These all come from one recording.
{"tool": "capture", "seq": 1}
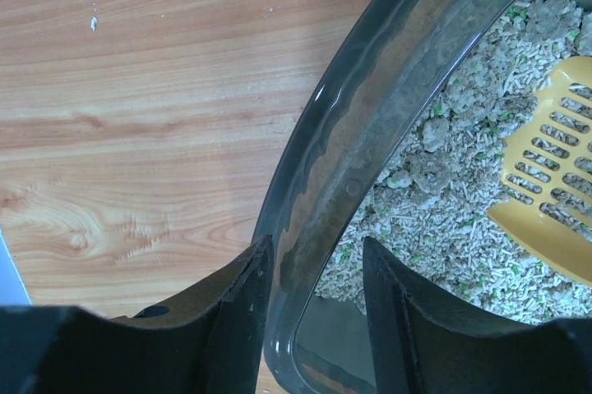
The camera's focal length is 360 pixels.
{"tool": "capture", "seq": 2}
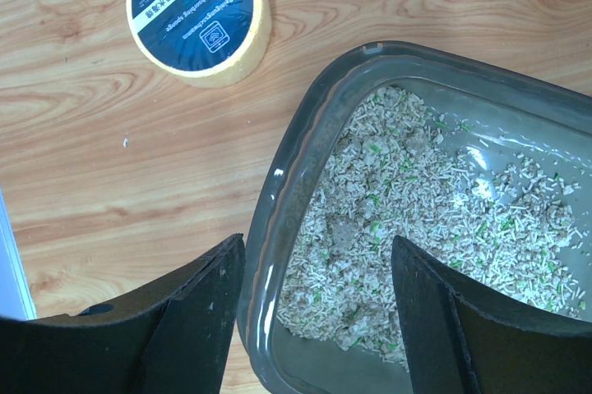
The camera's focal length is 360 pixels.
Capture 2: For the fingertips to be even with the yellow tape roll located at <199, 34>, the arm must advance 18 cm.
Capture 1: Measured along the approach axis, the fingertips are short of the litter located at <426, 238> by 5 cm.
